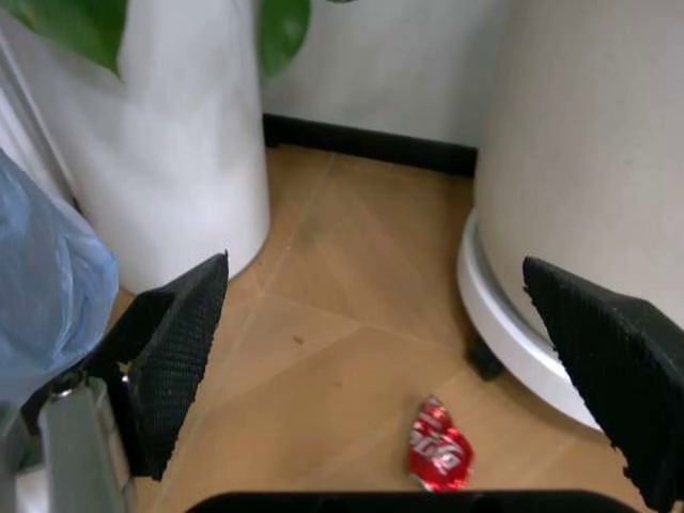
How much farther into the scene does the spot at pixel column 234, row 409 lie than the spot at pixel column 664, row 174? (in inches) Approximately 9.3 inches.
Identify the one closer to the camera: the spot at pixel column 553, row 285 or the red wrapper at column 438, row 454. The spot at pixel column 553, row 285.
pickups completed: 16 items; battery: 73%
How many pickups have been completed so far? 16 items
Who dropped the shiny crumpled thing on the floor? The photo can't tell me who dropped it.
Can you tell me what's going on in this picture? A gripper with two dark fingers is over a tan floor where a small red wrapper lies, with a white planter and leaves on the left, a large pale rounded container on the right and a blue plastic bag at the left edge.
